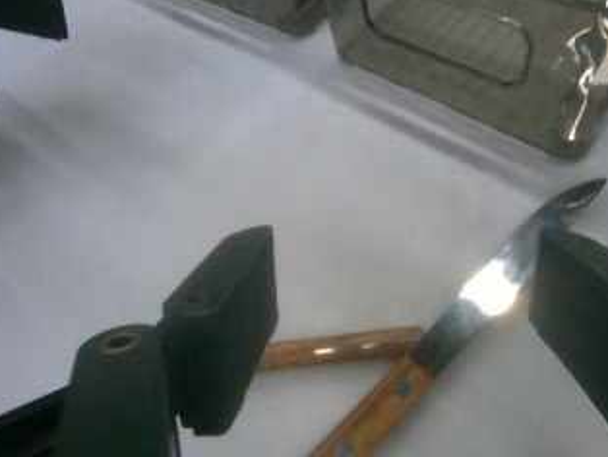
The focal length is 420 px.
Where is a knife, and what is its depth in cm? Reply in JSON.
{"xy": [486, 297], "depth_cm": 15.6}
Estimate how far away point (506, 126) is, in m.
0.200
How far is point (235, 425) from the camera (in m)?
0.159
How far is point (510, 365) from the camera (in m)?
0.157
